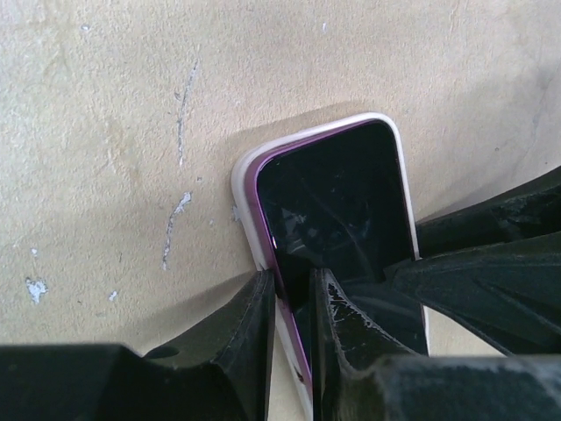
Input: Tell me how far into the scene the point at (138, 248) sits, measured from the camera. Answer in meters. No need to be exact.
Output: 0.14 meters
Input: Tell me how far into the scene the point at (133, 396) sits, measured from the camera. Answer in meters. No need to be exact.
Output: 0.04 meters
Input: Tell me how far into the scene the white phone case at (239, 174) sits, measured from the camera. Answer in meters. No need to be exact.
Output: 0.14 meters
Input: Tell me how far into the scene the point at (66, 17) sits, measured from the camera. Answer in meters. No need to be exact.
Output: 0.12 meters
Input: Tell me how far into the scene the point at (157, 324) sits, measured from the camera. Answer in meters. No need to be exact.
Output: 0.15 meters
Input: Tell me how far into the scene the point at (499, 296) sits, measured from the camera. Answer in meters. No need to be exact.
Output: 0.14 meters
